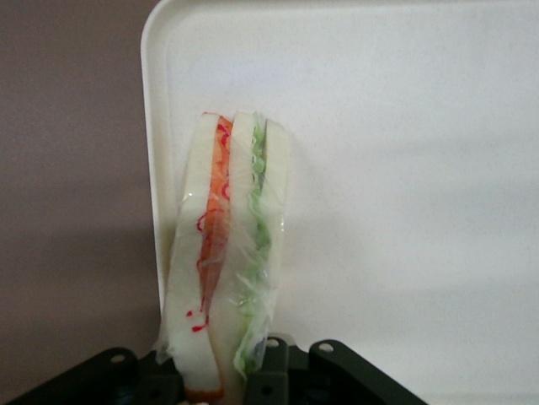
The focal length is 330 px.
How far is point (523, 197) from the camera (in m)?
0.194
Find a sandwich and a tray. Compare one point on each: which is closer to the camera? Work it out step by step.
Sandwich: at (227, 253), depth ≈ 12.0 cm
Tray: at (387, 169), depth ≈ 19.4 cm
Compare the depths: 12.0 < 19.4
Closer to the camera: sandwich
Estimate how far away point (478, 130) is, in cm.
19.0
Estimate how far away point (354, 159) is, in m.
0.194
